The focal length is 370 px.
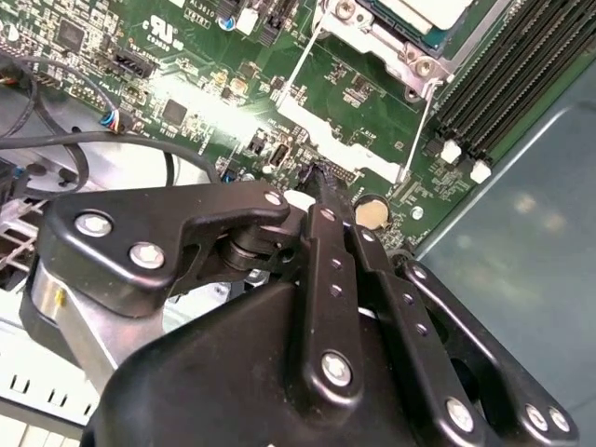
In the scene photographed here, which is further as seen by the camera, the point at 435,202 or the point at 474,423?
the point at 435,202

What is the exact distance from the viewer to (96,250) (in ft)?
0.219

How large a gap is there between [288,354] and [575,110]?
0.187 meters

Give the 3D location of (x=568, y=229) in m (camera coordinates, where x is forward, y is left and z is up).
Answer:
(0.148, -0.110, -0.004)

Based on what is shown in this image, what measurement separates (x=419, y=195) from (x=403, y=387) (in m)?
0.156

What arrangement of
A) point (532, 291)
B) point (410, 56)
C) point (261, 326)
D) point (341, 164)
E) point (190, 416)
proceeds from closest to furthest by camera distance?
1. point (190, 416)
2. point (261, 326)
3. point (532, 291)
4. point (410, 56)
5. point (341, 164)

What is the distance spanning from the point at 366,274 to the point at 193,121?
13.6cm

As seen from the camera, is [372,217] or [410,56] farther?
[372,217]

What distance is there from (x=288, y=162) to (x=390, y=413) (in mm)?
157

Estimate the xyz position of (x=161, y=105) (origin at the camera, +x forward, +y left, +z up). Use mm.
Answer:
(195, 72, 61)

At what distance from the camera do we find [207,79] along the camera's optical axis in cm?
18.8

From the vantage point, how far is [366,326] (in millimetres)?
93

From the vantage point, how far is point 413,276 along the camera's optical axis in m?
0.123

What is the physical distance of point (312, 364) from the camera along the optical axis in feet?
0.206

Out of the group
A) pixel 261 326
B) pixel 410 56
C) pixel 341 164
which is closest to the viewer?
pixel 261 326

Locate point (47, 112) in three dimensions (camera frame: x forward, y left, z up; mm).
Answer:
(197, 134, 58)

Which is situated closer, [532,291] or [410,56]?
[532,291]

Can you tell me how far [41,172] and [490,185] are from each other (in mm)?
268

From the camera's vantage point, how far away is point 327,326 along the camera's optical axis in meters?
0.074

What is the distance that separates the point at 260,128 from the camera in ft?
0.654

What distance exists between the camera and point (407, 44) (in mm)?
172

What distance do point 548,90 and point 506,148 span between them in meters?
0.033

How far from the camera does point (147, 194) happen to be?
89 mm
